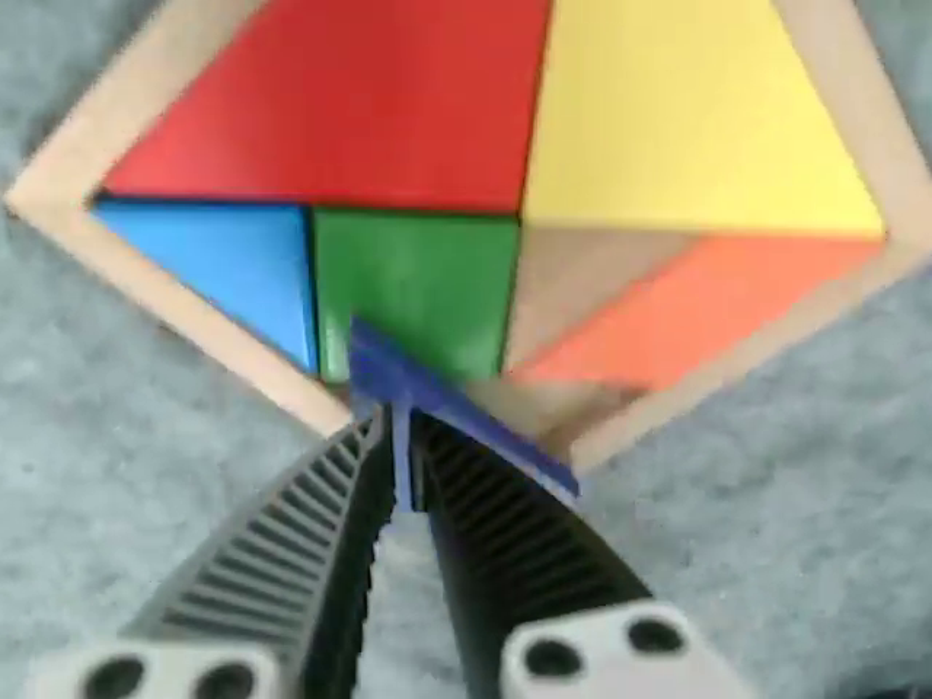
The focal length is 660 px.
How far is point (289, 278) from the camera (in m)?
0.120
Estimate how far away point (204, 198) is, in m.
0.113
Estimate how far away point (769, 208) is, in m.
0.115
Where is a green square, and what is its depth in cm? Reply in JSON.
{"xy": [428, 277], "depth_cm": 12.0}
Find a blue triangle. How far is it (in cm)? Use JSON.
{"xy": [241, 255], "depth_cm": 11.7}
